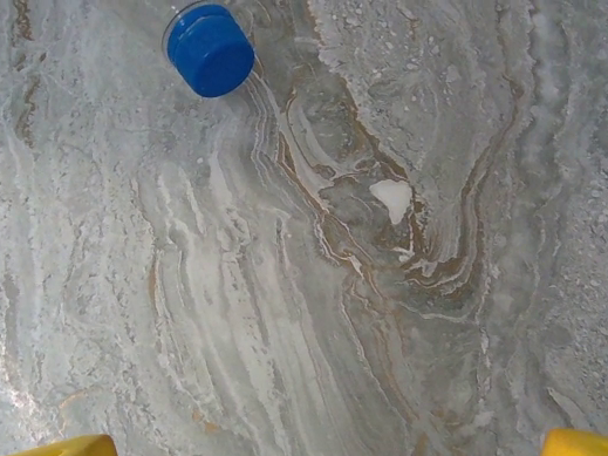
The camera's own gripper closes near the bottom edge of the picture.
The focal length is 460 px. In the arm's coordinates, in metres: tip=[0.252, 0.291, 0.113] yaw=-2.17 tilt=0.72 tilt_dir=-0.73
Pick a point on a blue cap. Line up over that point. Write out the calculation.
Blue cap: at (210, 49)
Where the gripper would land: (303, 432)
Gap right in the picture: about -0.038 m
Gap up in the picture: about 0.139 m
Picture right, in the arm's axes = (cos(yaw), sin(yaw)) = (cos(-2.17), sin(-2.17)) = (-0.564, -0.826)
Picture up, in the arm's axes = (-sin(yaw), cos(yaw)) = (0.826, -0.564)
Move = gap right * picture right + gap up * picture up = -0.038 * (-0.564, -0.826) + 0.139 * (0.826, -0.564) = (0.136, -0.047) m
New position = tip + move = (0.252, 0.291) + (0.136, -0.047) = (0.388, 0.244) m
Distance to move = sqrt(0.136^2 + (-0.047)^2) = 0.144 m
Lined up before moving (within 0.02 m)? 0.144 >= 0.02, so no
